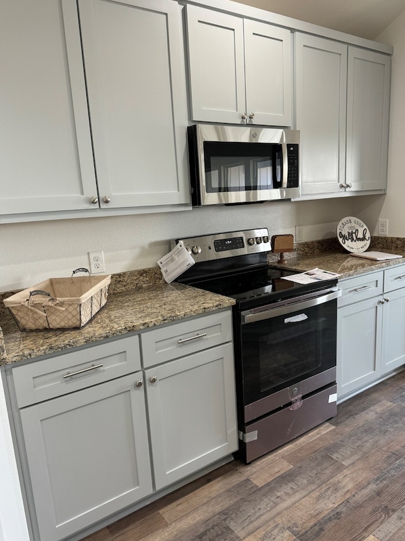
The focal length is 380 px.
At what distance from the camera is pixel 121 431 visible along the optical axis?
1574 mm

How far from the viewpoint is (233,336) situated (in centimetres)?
185

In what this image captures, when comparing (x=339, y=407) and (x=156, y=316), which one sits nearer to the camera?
(x=156, y=316)

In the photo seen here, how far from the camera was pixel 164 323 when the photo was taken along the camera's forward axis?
5.27ft

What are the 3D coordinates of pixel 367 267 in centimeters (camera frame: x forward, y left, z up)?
(239, -103, 2)

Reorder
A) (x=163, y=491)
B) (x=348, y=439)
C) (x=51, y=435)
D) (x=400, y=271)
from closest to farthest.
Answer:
(x=51, y=435)
(x=163, y=491)
(x=348, y=439)
(x=400, y=271)

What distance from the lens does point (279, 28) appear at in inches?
85.2

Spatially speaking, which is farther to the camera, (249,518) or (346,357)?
(346,357)

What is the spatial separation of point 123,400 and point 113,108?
126cm

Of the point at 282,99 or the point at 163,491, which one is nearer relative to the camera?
the point at 163,491

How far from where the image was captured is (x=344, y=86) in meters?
2.53

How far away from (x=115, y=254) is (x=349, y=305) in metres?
1.42

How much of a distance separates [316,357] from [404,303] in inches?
38.8

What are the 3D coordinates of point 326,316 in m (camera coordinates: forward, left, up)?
(2.17, -0.71, -0.26)

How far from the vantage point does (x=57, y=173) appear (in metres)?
1.62

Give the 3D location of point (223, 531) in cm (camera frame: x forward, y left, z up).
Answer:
(161, -9, -110)

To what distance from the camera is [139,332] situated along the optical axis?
156 cm

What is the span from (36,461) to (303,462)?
1320 mm

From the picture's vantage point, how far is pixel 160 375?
1641 mm

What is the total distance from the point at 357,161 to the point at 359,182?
0.15 metres

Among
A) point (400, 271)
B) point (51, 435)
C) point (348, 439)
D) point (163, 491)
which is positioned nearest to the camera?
point (51, 435)

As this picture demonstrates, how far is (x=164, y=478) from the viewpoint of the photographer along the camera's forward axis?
171cm

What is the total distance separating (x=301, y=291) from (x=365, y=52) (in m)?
1.80
